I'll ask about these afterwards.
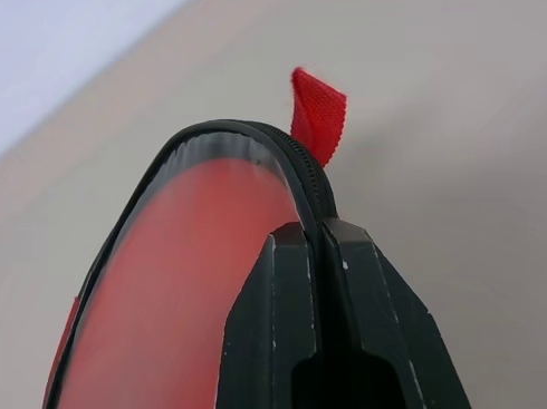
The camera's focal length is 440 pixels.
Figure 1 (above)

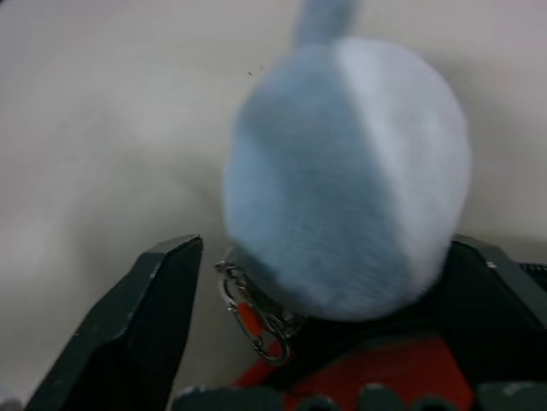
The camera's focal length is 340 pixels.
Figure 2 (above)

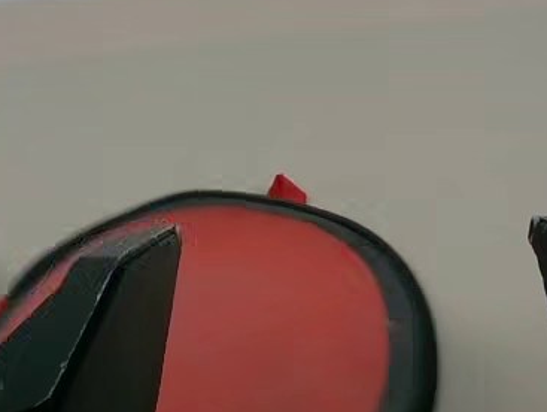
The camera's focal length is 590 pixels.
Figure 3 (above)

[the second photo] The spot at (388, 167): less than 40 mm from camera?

no

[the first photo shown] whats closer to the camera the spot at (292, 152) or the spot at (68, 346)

the spot at (292, 152)

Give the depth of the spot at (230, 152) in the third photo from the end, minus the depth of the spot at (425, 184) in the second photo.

57 mm

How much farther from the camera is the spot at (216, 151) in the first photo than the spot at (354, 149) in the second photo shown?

65 mm

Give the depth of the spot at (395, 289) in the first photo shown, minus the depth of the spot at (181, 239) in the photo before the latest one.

-21 mm

